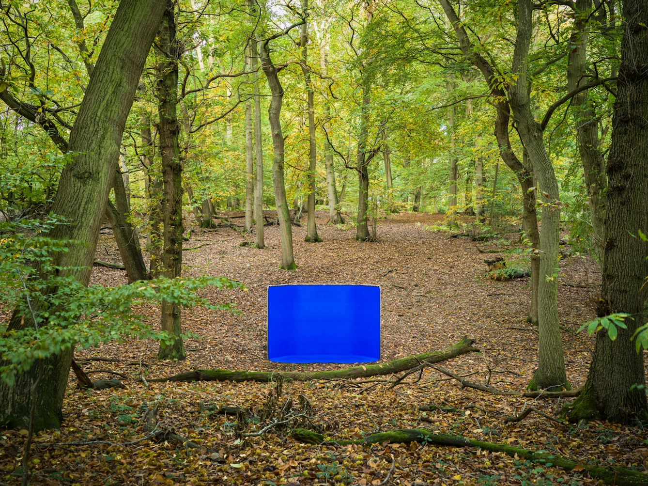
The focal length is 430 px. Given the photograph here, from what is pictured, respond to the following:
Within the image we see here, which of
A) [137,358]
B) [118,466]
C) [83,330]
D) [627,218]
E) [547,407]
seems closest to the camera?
[83,330]

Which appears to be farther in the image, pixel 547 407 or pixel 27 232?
pixel 27 232

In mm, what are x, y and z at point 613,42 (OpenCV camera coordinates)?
(4494, -3114, 6617)

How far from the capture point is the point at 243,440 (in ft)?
13.2

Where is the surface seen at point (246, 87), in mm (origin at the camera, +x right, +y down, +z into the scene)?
(-2566, -5131, 14062)

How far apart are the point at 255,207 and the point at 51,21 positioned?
9554 millimetres

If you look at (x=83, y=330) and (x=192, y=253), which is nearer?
(x=83, y=330)

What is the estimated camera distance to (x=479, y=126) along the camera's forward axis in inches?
454

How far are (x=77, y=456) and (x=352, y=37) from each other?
14.1 m

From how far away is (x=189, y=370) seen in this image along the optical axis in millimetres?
6816

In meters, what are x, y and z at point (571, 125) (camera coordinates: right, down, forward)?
(4.94, -2.34, 8.51)

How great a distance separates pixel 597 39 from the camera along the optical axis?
7922mm

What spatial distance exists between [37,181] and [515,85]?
6.51m

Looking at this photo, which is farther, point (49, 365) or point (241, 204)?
point (241, 204)

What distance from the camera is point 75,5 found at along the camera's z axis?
8.85m

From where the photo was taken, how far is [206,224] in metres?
20.3

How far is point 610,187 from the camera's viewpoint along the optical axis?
4.30 metres

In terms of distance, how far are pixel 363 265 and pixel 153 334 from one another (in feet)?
38.0

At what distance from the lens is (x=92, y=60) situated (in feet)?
25.9

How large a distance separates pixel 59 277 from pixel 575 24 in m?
7.24

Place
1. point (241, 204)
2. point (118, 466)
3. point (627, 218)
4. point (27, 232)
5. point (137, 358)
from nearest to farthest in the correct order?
point (118, 466) → point (627, 218) → point (137, 358) → point (27, 232) → point (241, 204)

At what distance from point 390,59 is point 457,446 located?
26.8 ft

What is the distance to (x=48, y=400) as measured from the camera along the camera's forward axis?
12.2 feet
